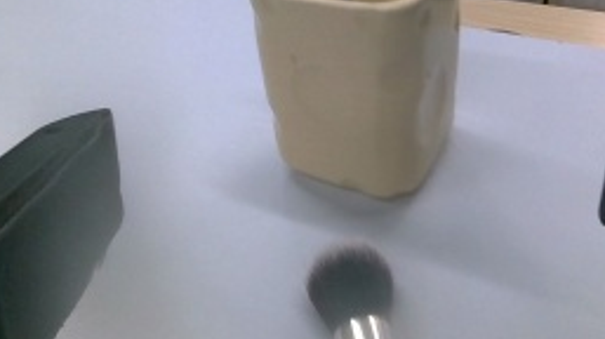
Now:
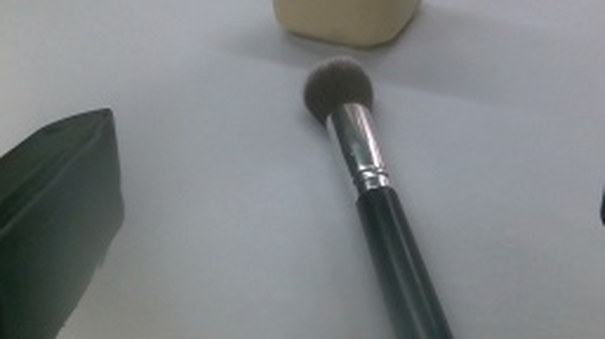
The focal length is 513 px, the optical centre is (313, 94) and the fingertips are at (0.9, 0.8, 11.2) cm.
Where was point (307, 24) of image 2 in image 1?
[316, 169]
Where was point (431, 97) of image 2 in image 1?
[463, 281]
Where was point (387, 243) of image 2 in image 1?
out of view
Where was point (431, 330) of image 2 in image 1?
out of view
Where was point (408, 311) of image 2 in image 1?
out of view
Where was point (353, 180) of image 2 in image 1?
out of view
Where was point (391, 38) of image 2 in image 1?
[414, 188]
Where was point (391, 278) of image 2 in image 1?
out of view
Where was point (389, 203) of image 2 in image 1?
out of view
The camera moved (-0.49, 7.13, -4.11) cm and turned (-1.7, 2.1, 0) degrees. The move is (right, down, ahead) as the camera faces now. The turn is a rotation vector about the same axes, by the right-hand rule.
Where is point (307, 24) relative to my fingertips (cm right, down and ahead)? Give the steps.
Same point in image 1: (316, 169)
Lens distortion: small
Without the rotation = (316, 169) rotated by (1.7, -2.1, 0) degrees = (297, 154)
Parallax in y = 154 − 24 = 130 px
Pixels from centre = 154 − 94 = 60 px
Depth = (focal length × move down − pixels from centre × move ahead) ÷ parallax = (513 × 7.13 − 60 × (-4.11)) ÷ 130 = (3657.69 − (-246.6)) ÷ 130 = 3904.29 ÷ 130 = 30.0 cm
Right of the camera = (x − centre x) × depth ÷ focal length = (307 − 313) × 30.0 ÷ 513 = -0.4 cm
Down from the camera = (y − centre y) × depth ÷ focal length = (24 − 94) × 30.0 ÷ 513 = -4.1 cm
From the fingertips = (right, down, depth) − fingertips = (-0.4, -4.1, 30.0) − (0.9, 0.8, 11.2) = (-1.3, -4.9, 18.8) cm
Would closing now pinch that exact spot? no
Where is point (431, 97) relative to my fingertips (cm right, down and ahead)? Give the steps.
Same point in image 1: (463, 281)
Lens distortion: small
Without the rotation = (463, 281) rotated by (1.7, -2.1, 0) degrees = (441, 262)
Parallax in y = 262 − 97 = 165 px
Pixels from centre = 262 − 94 = 168 px
Depth = (focal length × move down − pixels from centre × move ahead) ÷ parallax = (513 × 7.13 − 168 × (-4.11)) ÷ 165 = (3657.69 − (-690.48)) ÷ 165 = 4348.17 ÷ 165 = 26.4 cm
Right of the camera = (x − centre x) × depth ÷ focal length = (431 − 313) × 26.4 ÷ 513 = 6.1 cm
Down from the camera = (y − centre y) × depth ÷ focal length = (97 − 94) × 26.4 ÷ 513 = 0.2 cm
From the fingertips = (right, down, depth) − fingertips = (6.1, 0.2, 26.4) − (0.9, 0.8, 11.2) = (5.2, -0.6, 15.2) cm
Would closing now pinch that exact spot? no
